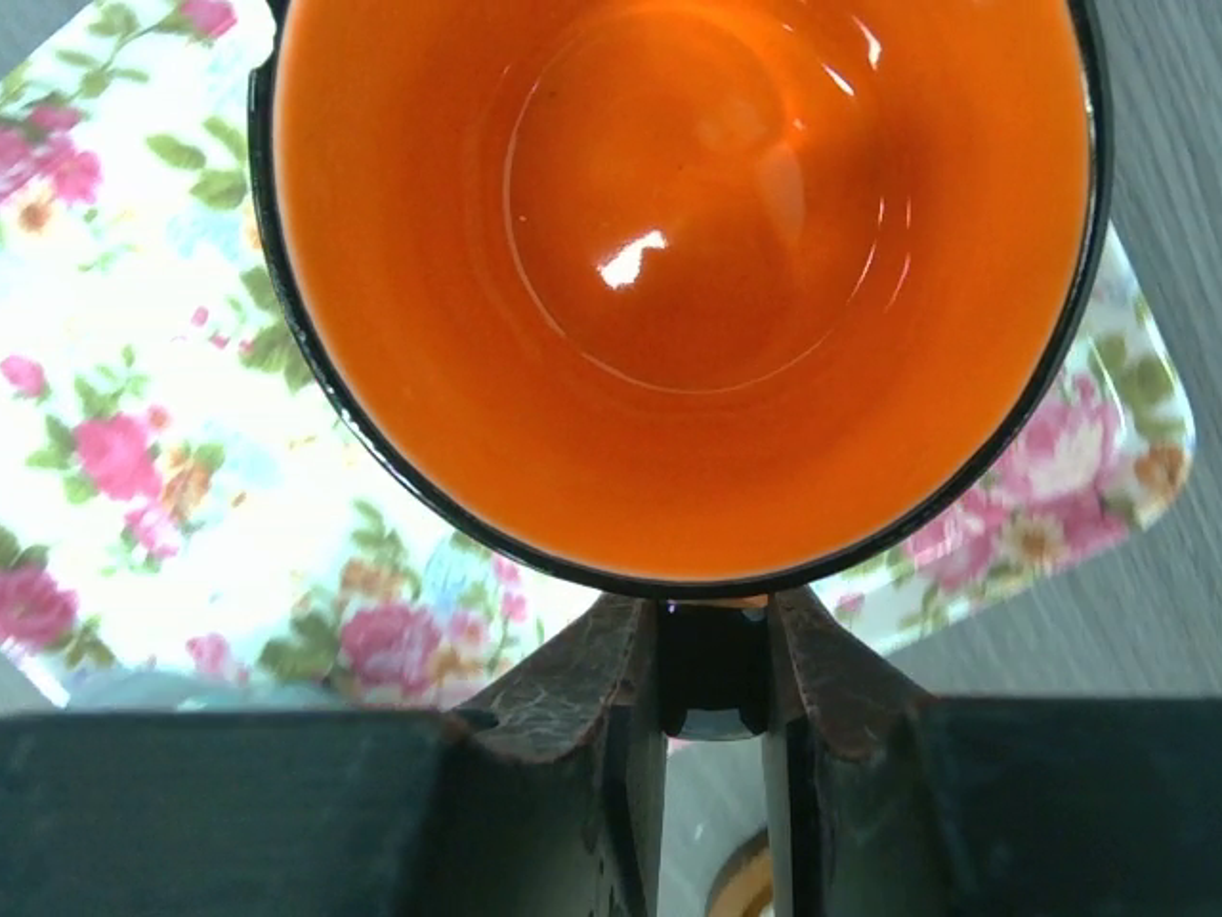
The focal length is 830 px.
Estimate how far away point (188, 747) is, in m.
0.033
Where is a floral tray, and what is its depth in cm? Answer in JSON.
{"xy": [178, 530], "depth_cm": 22.4}
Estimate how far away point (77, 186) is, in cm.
19.5
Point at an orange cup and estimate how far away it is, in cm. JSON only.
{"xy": [684, 237], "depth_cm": 15.4}
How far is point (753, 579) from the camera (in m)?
0.095
